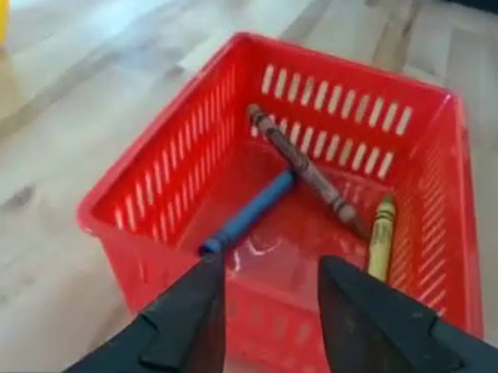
Prompt: Quick check: fingertips to the red basket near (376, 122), along the approach axis, how far?
[A] 32 cm
[B] 14 cm
[C] 21 cm
Response: [B]

Prompt: What is the lateral distance, with direction, from the gripper tips to the red basket?
[A] right by 6 cm
[B] left by 6 cm
Response: [A]

